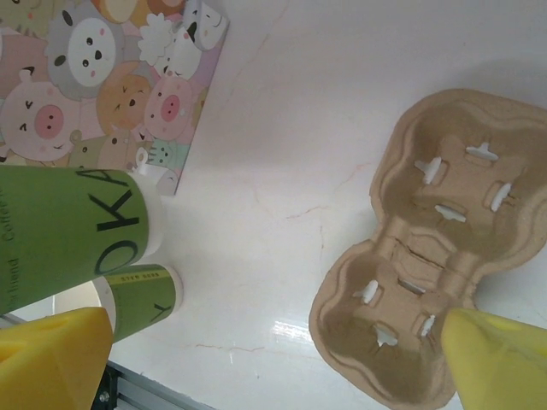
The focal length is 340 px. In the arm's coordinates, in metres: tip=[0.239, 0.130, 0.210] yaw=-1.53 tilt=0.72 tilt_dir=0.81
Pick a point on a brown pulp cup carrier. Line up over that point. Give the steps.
Brown pulp cup carrier: at (458, 190)
Where the gripper would land: (396, 260)
Gap right in the image ≈ 0.036 m
Gap up in the image ≈ 0.050 m
Image right, in the arm's axes = (cos(yaw), sin(yaw)) = (cos(-1.53), sin(-1.53)) = (0.041, -0.999)
Image up, in the arm's axes = (-sin(yaw), cos(yaw)) = (0.999, 0.041)
Move = gap right × image right + gap up × image up = 0.036 × (0.041, -0.999) + 0.050 × (0.999, 0.041) = (0.051, -0.034) m
New position = tip + move = (0.239, 0.130) + (0.051, -0.034) = (0.290, 0.096) m
Length of the move = √(0.051² + (-0.034)²) = 0.061 m
Already lined up (within 0.02 m)? 0.061 ≥ 0.02, so no
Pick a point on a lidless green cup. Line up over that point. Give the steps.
Lidless green cup: at (74, 225)
Where the gripper would land: (396, 260)
Gap right in the image ≈ -0.129 m
Gap up in the image ≈ 0.025 m
Image right, in the arm's axes = (cos(yaw), sin(yaw)) = (cos(-1.53), sin(-1.53)) = (0.041, -0.999)
Image up, in the arm's axes = (-sin(yaw), cos(yaw)) = (0.999, 0.041)
Move = gap right × image right + gap up × image up = -0.129 × (0.041, -0.999) + 0.025 × (0.999, 0.041) = (0.020, 0.130) m
New position = tip + move = (0.239, 0.130) + (0.020, 0.130) = (0.259, 0.260) m
Length of the move = √(0.020² + 0.130²) = 0.132 m
Already lined up (within 0.02 m)? 0.132 ≥ 0.02, so no
